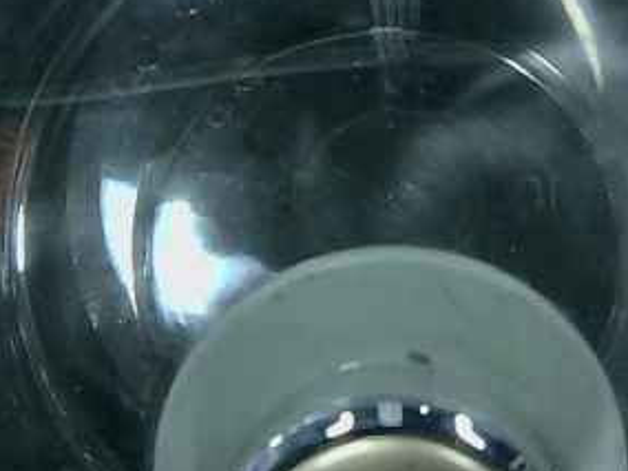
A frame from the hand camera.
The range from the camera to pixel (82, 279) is 0.25 m.
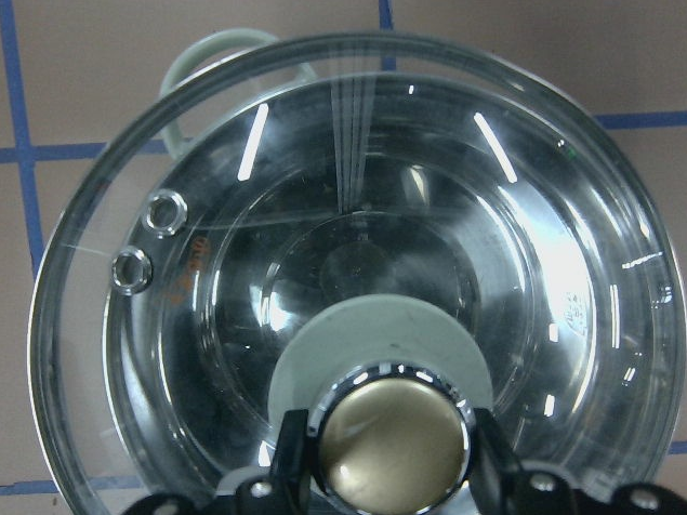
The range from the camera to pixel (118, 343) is 0.21 m.
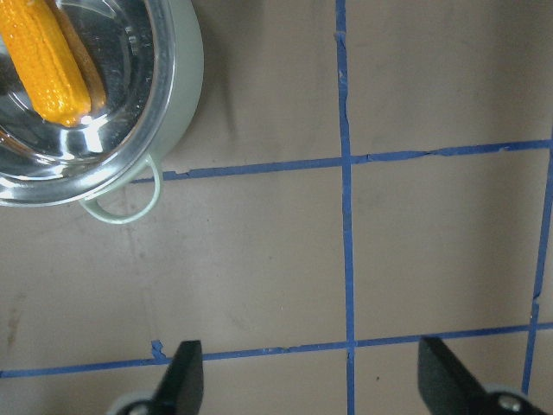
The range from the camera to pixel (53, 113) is 0.34 m.
